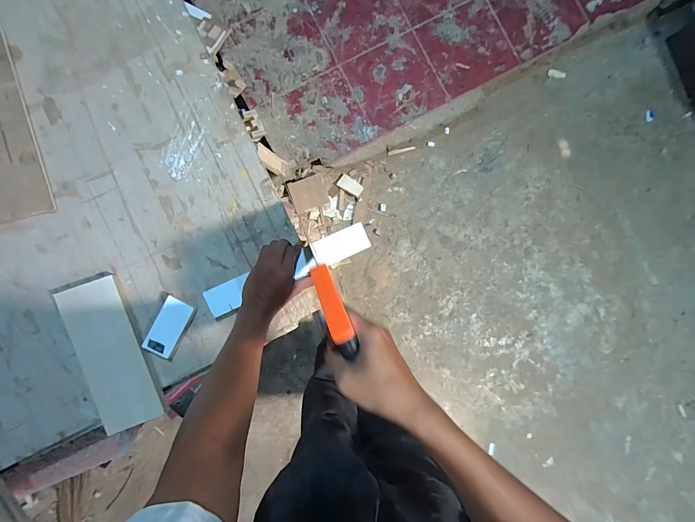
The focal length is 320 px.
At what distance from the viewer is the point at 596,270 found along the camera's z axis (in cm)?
129.9

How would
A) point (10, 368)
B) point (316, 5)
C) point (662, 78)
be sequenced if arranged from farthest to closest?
1. point (662, 78)
2. point (316, 5)
3. point (10, 368)

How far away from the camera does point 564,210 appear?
1.301m

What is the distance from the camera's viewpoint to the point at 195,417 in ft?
0.993

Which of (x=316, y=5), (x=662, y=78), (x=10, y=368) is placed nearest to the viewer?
(x=10, y=368)

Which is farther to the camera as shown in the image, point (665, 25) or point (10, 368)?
point (665, 25)

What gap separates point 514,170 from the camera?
128.9 centimetres

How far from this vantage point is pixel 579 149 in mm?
1289

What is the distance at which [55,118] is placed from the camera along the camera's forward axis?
54.9 centimetres

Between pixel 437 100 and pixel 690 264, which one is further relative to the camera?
pixel 690 264

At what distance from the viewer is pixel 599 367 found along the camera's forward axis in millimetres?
1299

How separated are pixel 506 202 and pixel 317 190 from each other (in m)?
0.747

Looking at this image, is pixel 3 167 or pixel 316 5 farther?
pixel 316 5

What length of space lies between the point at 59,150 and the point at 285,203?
731mm

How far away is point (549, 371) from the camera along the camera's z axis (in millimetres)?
1293

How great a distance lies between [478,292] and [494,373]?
321 millimetres

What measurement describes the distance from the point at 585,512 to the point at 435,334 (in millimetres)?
910

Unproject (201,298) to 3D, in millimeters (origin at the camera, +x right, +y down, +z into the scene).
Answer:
(-252, 64, 558)

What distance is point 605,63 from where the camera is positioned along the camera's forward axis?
4.128ft

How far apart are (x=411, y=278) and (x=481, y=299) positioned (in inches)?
11.37

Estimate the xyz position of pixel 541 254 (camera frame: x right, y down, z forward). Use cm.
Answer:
(77.4, -2.6, 129.7)

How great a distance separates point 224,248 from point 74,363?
303 millimetres

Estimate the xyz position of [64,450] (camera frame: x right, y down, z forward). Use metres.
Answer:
(-0.524, 0.351, 0.600)
